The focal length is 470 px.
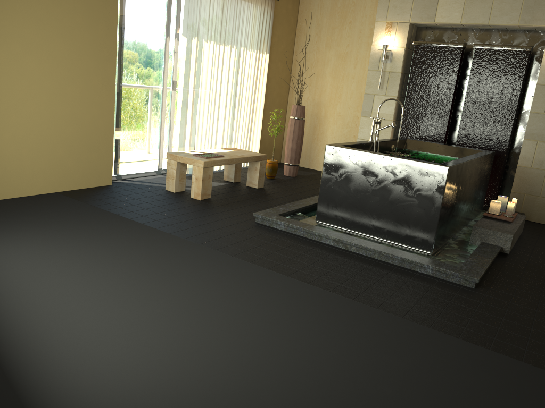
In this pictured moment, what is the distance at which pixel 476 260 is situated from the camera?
3.60 metres

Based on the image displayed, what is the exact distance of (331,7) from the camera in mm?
6825

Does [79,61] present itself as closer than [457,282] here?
No

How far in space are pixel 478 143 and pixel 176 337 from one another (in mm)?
4720

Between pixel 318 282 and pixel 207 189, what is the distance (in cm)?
209

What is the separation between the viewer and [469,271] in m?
3.35

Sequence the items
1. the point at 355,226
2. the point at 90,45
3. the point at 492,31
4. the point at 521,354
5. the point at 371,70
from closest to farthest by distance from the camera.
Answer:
the point at 521,354 < the point at 355,226 < the point at 90,45 < the point at 492,31 < the point at 371,70

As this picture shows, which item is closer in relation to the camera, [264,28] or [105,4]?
[105,4]

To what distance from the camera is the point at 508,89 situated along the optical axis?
17.8ft

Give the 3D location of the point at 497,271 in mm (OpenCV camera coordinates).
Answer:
(1747, 577, 3657)

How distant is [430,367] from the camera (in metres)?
2.22

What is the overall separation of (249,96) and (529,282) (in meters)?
4.26

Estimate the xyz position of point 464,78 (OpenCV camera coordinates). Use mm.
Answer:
(2417, -1495, 5946)

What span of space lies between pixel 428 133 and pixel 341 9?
224cm

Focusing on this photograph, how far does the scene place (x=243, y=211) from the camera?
4.52 m

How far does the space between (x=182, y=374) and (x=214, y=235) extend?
182 cm

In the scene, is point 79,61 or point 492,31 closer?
point 79,61

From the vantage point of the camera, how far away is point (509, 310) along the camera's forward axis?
2958 millimetres

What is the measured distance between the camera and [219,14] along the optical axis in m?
5.67

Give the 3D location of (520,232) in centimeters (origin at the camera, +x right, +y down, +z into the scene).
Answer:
(242, 35, 461)

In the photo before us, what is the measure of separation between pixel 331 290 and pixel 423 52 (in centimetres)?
409

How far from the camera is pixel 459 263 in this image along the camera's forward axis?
3690mm

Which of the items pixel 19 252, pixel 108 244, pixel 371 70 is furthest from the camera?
pixel 371 70
